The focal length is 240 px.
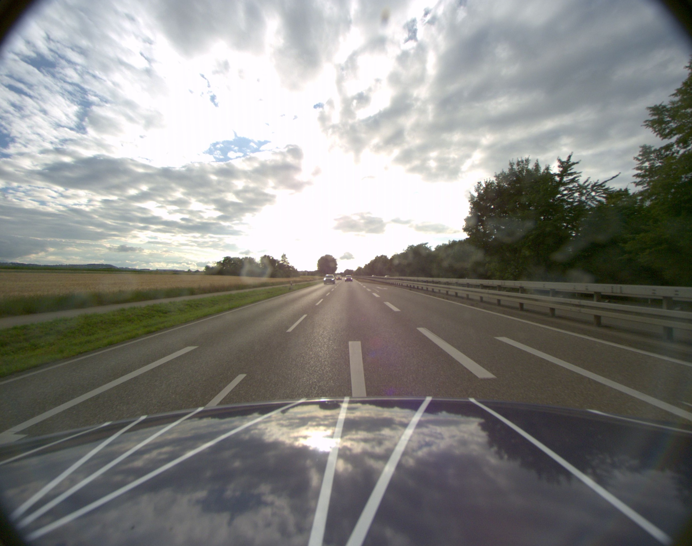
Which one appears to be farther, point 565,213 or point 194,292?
point 194,292

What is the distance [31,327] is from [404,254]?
64740 millimetres

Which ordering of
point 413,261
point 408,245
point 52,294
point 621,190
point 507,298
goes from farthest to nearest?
point 408,245 > point 413,261 > point 621,190 > point 52,294 > point 507,298

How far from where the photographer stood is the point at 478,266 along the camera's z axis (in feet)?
178

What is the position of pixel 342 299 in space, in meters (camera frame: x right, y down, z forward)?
(-0.31, 1.56, 16.06)

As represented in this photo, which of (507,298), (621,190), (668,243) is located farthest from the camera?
(621,190)

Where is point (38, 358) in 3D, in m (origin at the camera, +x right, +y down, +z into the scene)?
(-7.12, 1.91, 5.59)

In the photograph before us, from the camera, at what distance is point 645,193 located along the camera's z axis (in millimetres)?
13825

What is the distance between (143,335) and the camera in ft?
23.0

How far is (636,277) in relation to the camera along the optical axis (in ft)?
75.5

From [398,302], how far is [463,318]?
16.0 ft

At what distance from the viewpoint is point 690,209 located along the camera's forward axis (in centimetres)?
1208

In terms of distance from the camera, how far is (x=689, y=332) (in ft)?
13.7

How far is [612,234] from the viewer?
21.5 metres

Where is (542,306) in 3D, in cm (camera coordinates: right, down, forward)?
(590, 94, 736)

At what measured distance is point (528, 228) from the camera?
21380mm

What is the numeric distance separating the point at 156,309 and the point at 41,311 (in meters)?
4.23

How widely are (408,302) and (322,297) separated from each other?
685 centimetres

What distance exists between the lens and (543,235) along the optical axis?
1957 cm

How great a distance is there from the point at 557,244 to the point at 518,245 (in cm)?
270

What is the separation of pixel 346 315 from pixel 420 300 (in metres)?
6.54

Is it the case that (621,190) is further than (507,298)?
Yes

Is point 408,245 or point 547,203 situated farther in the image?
point 408,245
